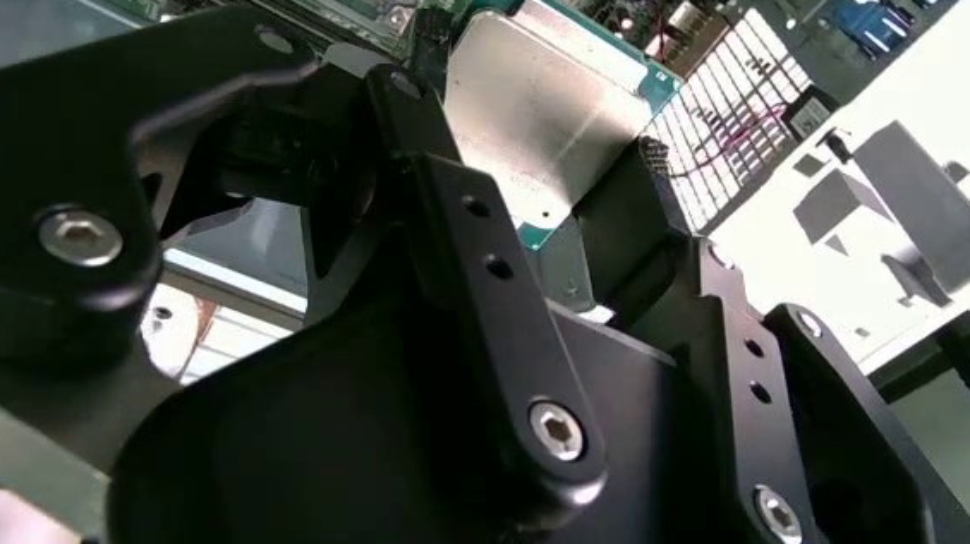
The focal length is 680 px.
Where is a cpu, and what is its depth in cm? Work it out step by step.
Location: (548, 120)
Edge pixels: (463, 31), (611, 164)
Size in the image = √((611 − 463)² + (164 − 31)²) = 199 px
Real size ≈ 4.6 cm
Distance from the camera = focal length × real size / size in the image = 680 × 4.6 / 199 = 15.7 cm
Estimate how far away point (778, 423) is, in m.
0.091
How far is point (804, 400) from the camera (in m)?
0.117
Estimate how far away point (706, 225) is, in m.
0.261
